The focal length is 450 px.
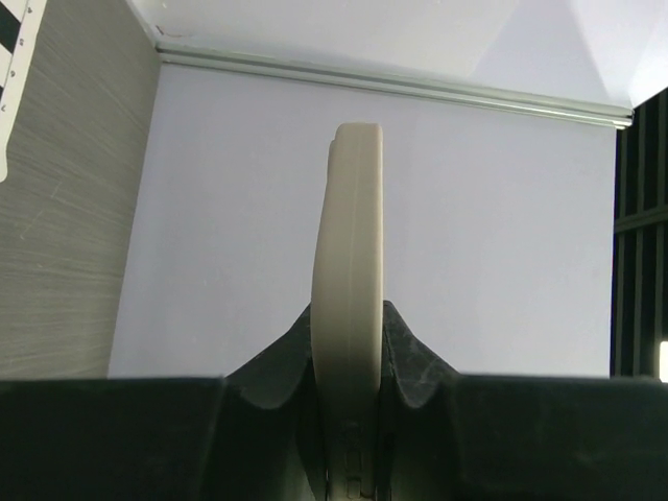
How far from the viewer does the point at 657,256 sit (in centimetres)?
227.5

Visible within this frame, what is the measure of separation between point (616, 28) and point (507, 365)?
59.7 cm

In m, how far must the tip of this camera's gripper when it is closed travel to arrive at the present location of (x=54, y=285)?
0.57

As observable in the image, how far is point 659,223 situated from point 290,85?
2.26 meters

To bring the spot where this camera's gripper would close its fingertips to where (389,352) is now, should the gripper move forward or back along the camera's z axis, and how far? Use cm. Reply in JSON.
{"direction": "back", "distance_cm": 5.3}

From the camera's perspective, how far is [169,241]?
83.4cm

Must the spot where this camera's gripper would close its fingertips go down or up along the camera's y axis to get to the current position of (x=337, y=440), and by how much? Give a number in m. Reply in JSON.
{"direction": "down", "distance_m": 0.020}

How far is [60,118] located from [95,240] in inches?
7.51

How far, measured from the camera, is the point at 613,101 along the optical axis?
2.859 feet

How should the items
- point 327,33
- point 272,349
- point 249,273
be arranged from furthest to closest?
point 249,273
point 327,33
point 272,349

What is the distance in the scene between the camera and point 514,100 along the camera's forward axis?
882mm

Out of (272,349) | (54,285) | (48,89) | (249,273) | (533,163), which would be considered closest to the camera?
(272,349)

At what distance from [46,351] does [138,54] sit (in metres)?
0.48

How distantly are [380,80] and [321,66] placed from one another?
0.12 metres

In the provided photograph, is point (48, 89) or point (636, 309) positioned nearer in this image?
point (48, 89)

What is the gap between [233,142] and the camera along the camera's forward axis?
0.86 metres

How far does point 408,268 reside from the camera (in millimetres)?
852

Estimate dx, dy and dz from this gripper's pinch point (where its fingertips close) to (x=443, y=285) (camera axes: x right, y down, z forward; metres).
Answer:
(0.204, 0.048, 0.702)

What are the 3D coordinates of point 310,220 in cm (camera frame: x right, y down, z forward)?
(-4.3, -5.6, 85.3)

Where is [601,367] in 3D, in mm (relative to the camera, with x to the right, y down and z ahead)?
(524, 230, 848)

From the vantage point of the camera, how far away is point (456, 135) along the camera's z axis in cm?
88.9

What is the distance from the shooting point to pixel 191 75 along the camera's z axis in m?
0.88

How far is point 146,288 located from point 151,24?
461 millimetres

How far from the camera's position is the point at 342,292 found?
85mm

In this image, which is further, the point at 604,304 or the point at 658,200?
the point at 658,200

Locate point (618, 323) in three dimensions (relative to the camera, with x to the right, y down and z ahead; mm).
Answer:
(1628, 415, 2477)

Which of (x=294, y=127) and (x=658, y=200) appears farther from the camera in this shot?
(x=658, y=200)
